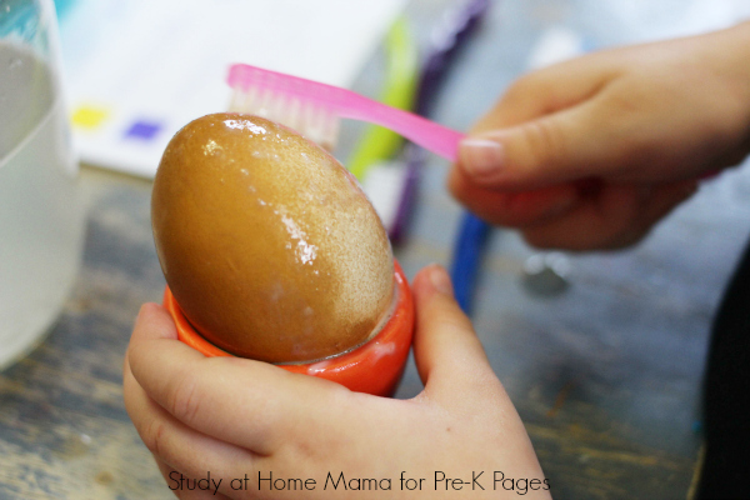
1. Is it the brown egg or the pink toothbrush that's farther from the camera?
The pink toothbrush
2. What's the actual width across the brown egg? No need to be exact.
4 centimeters
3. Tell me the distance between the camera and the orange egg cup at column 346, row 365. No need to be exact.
16 centimeters
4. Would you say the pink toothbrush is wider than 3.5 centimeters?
No
